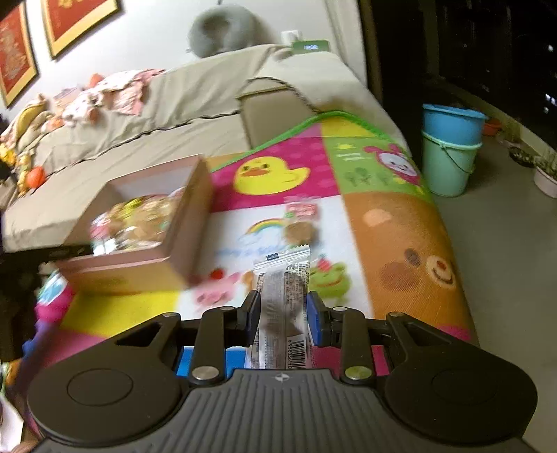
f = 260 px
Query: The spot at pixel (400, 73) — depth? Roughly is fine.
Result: Approximately 0.69 meters.
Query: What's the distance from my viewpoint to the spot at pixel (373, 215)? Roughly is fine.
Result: Approximately 0.30 meters.
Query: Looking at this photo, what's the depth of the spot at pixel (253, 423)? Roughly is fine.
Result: Approximately 0.04 meters.
